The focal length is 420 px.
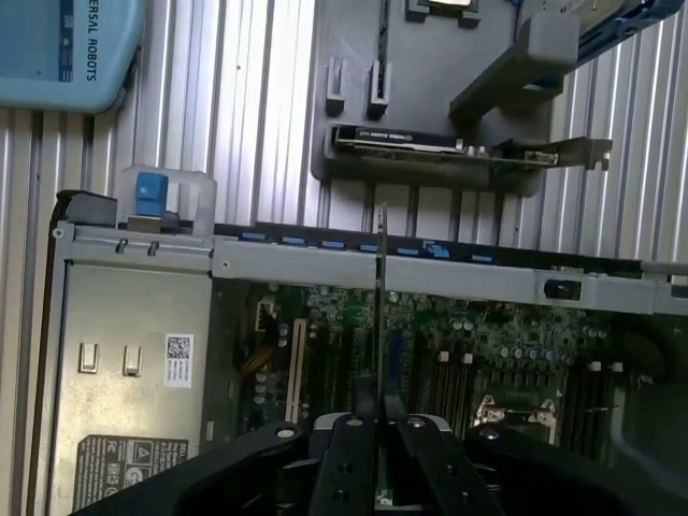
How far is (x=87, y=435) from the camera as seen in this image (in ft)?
0.64

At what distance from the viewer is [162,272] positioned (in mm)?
195

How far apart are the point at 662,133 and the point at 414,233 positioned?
0.26 metres

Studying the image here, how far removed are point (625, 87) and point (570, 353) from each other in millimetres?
254

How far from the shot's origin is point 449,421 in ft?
1.19

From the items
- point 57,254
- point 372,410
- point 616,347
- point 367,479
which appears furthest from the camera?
point 616,347

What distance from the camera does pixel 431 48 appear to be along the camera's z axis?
36.6 cm

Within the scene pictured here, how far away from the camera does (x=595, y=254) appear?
39.4 cm

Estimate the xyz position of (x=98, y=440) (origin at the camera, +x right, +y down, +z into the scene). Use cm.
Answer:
(-11.4, 8.3, 19.6)

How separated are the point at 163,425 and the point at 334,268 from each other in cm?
11.0

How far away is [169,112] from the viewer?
0.35 meters

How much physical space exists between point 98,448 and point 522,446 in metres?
0.19

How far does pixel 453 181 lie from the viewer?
375mm

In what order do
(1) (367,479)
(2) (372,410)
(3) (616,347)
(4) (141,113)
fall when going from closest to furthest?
(1) (367,479) < (2) (372,410) < (4) (141,113) < (3) (616,347)

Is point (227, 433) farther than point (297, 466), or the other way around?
point (227, 433)

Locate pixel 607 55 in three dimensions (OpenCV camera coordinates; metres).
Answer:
(0.247, -0.194, 0.391)

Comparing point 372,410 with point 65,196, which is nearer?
point 372,410

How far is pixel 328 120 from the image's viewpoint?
1.186ft

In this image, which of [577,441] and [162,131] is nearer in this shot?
[162,131]

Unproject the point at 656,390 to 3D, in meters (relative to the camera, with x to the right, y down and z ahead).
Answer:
(0.255, 0.104, 0.340)

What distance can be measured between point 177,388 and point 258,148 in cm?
22.5

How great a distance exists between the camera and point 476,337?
366 millimetres

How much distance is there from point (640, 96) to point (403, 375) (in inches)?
13.52
